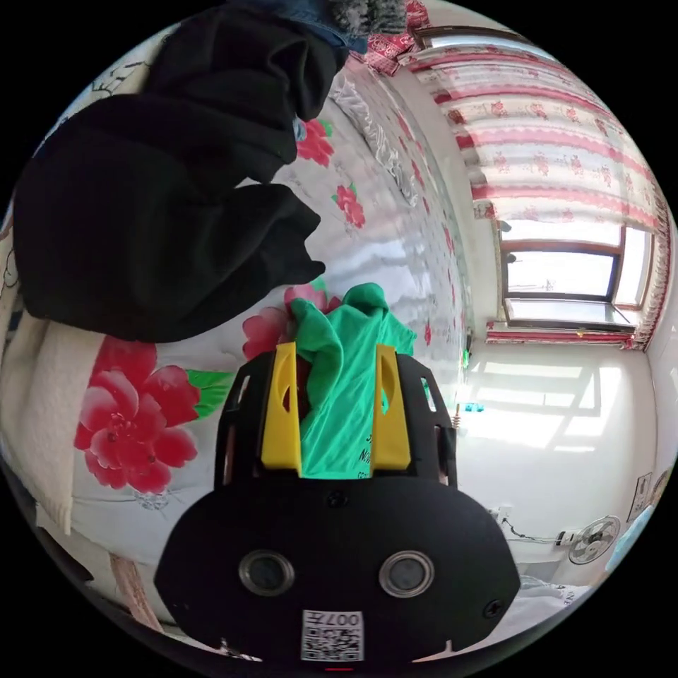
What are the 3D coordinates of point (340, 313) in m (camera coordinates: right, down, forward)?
(-0.001, -0.036, 0.229)

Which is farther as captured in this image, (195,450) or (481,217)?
(481,217)

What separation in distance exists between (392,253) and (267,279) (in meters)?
0.35

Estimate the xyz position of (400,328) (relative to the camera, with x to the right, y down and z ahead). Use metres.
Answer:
(0.127, -0.036, 0.412)

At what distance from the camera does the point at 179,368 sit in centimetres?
12.3

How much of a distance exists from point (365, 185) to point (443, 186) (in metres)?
1.37

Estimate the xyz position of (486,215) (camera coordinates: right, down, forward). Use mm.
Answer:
(1124, -995, 1088)

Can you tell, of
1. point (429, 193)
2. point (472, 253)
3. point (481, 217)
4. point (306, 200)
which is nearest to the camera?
point (306, 200)

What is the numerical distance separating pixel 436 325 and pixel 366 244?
0.53 meters

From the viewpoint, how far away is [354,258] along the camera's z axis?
29.9cm

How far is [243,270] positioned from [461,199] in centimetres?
177.2

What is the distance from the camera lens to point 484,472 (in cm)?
119.7

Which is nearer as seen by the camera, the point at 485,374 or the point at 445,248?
the point at 445,248

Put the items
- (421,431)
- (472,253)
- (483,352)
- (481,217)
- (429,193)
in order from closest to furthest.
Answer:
(421,431) < (429,193) < (481,217) < (472,253) < (483,352)

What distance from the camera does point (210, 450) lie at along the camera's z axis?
13.9cm

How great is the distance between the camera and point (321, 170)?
0.769ft

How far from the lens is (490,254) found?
4.317 ft

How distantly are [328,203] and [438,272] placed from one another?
71.3 centimetres

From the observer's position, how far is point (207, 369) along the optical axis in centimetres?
14.2

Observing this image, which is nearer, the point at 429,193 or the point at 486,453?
the point at 429,193

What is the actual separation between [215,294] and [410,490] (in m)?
0.15

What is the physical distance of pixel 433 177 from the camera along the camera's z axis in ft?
3.23

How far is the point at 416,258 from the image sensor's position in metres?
0.54
